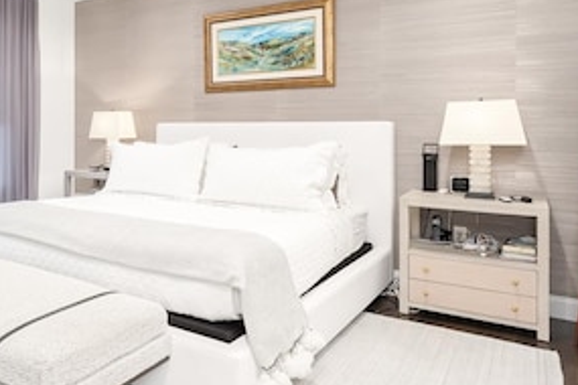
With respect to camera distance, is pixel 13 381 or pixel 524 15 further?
pixel 524 15

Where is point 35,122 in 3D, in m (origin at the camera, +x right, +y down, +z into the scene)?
(-2.47, -0.67, 4.71)

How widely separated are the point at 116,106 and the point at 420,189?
2.92 m

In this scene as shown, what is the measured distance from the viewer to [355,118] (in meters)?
4.07

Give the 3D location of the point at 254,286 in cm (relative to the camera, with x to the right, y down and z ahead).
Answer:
(-16, 37, 216)

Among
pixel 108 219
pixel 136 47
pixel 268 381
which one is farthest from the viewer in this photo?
pixel 136 47

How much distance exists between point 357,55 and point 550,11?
116 centimetres

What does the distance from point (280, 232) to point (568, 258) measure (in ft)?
6.13

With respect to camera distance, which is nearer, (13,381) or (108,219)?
(13,381)

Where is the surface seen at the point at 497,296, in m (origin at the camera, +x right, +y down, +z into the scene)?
(1.10, 0.56, 3.36)

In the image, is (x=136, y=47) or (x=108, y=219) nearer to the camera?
(x=108, y=219)

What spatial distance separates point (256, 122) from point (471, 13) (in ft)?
5.57

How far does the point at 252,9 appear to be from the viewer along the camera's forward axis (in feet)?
14.0

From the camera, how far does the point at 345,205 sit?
12.4ft

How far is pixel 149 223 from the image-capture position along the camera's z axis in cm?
257

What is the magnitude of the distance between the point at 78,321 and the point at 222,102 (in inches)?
118

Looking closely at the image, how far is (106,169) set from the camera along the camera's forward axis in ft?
16.1

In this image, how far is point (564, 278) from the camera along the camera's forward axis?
3.66 meters

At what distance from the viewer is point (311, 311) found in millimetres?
2703

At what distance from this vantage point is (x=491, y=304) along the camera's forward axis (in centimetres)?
337

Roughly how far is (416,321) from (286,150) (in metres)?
1.28

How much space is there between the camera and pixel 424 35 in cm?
378

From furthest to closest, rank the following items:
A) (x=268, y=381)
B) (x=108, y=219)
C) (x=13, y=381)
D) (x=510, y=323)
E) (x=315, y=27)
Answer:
(x=315, y=27) → (x=510, y=323) → (x=108, y=219) → (x=268, y=381) → (x=13, y=381)
